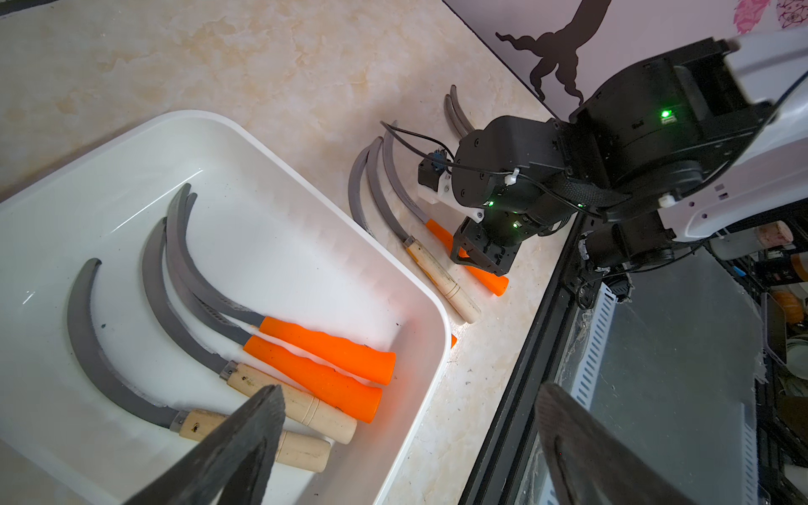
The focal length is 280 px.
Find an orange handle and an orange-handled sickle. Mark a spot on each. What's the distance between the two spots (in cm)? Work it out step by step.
Orange handle: pixel (357, 398), depth: about 28.2 cm
Orange-handled sickle: pixel (371, 363), depth: about 30.0 cm
Difference across the image: about 2.8 cm
Depth difference = 30.0 - 28.2 = 1.8 cm
Distance = sqrt(difference across the image^2 + depth difference^2) = sqrt(2.8^2 + 1.8^2) = 3.3 cm
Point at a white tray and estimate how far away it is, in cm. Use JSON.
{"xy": [282, 251], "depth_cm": 32.2}
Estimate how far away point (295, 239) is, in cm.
32.8
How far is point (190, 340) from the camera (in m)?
0.260
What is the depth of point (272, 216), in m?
0.326
